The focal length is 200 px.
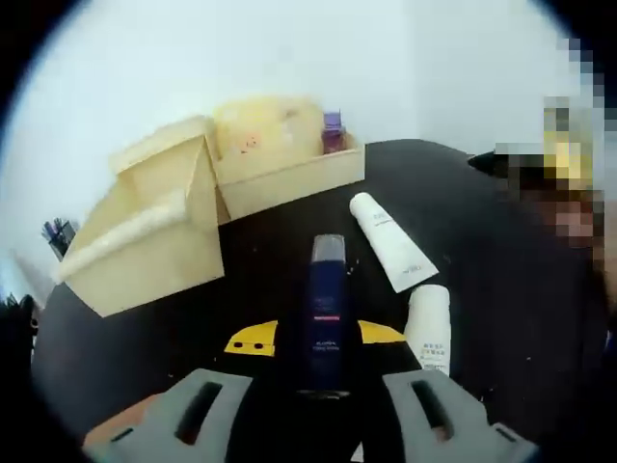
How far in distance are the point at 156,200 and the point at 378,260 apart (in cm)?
26.3

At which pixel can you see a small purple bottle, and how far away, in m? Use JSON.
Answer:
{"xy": [333, 131], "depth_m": 0.279}

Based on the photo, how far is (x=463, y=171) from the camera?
32.4 centimetres

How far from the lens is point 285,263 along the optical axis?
0.185 meters

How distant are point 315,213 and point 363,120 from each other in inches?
15.42

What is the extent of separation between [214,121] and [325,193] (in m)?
0.234

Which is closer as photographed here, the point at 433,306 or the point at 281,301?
the point at 433,306

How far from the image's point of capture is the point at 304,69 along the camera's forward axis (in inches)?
14.01

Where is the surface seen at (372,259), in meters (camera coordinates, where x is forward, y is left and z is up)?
(0.175, -0.054, -0.025)

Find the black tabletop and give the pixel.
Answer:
(502, 289)

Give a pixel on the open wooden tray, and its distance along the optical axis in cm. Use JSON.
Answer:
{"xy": [290, 177], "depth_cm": 26.5}

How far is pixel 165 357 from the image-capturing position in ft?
0.356

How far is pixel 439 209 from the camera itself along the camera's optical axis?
22.5 cm

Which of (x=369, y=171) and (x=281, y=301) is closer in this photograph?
(x=281, y=301)

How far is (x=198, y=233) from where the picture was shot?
9.6 cm

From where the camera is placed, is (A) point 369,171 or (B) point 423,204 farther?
(A) point 369,171

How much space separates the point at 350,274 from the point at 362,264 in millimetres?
15

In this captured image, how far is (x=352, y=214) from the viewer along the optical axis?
0.237 metres

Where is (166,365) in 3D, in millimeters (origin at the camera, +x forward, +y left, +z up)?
(103, 115, -105)

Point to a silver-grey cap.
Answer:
(329, 249)

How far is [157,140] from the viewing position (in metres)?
0.164
